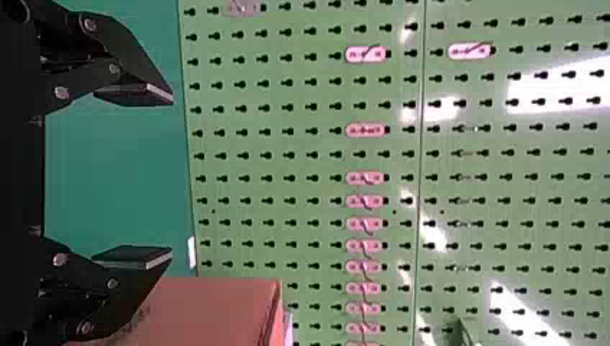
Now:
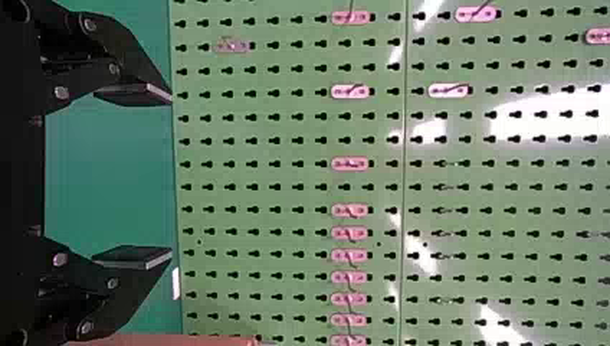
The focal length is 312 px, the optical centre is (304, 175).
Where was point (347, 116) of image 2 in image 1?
[362, 80]
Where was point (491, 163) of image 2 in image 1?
[512, 128]
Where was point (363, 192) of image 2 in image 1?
[379, 159]
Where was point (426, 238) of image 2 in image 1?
[443, 206]
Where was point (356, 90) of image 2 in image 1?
[371, 52]
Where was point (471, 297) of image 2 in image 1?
[488, 265]
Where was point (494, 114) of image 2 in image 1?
[518, 75]
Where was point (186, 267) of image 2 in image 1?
[201, 237]
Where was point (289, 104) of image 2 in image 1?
[302, 69]
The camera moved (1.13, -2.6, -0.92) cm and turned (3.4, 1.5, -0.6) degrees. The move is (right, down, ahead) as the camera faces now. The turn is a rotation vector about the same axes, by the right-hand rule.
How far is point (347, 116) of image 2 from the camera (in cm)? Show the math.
Same point in image 1: (362, 80)
Lens distortion: small
Without the rotation = (362, 80) rotated by (-3.4, -1.5, 0.6) degrees = (354, 101)
Parallax in y = 101 - 116 = -15 px
Pixels from centre = 101 - 175 = -74 px
Depth = (focal length * move down - pixels from centre * move ahead) / parallax = (312 * (-2.6) - (-74) * (-0.92)) / (-15) = (-811.2 - 68.08) / (-15) = -879.28 / (-15) = 58.6 cm
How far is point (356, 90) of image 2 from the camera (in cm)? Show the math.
Same point in image 1: (371, 52)
Lens distortion: small
Without the rotation = (371, 52) rotated by (-3.4, -1.5, 0.6) degrees = (362, 74)
Parallax in y = 74 - 90 = -16 px
Pixels from centre = 74 - 175 = -101 px
Depth = (focal length * move down - pixels from centre * move ahead) / parallax = (312 * (-2.6) - (-101) * (-0.92)) / (-16) = (-811.2 - 92.92) / (-16) = -904.12 / (-16) = 56.5 cm
